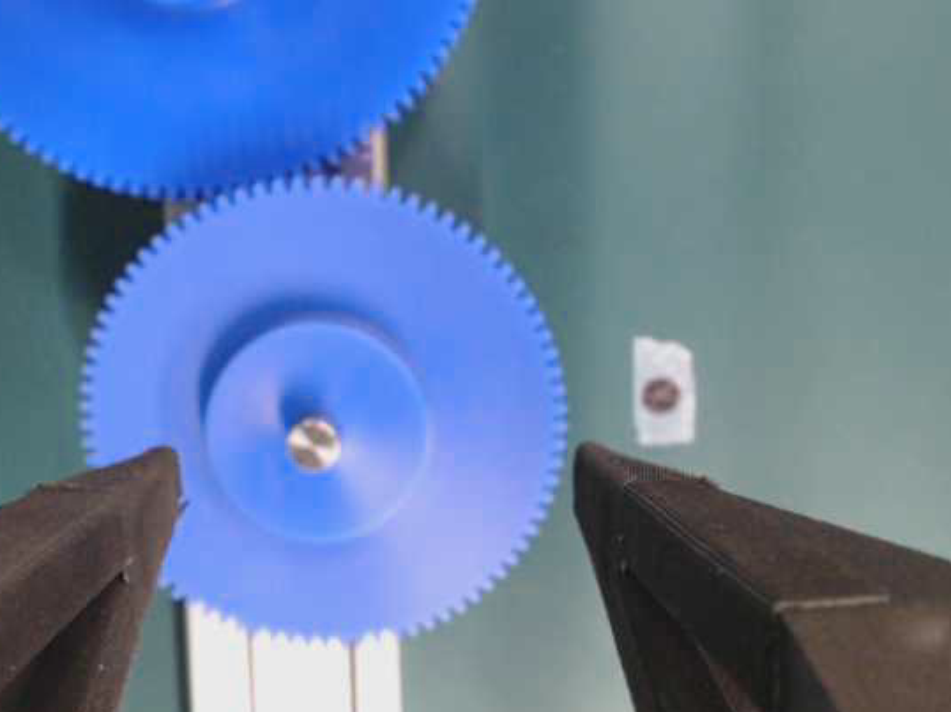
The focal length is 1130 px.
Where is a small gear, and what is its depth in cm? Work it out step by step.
Pixel: (342, 361)
Endpoints: (202, 209), (458, 609)
Apparent size = sqrt((458 - 202)**2 + (609 - 209)**2) = 475 px
Physical size ~ 12.3 cm
Depth = focal length * physical size / apparent size = 1130 * 12.3 / 475 = 29.3 cm
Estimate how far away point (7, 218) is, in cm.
34.2
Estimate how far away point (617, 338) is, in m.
0.343
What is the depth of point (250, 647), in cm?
34.9
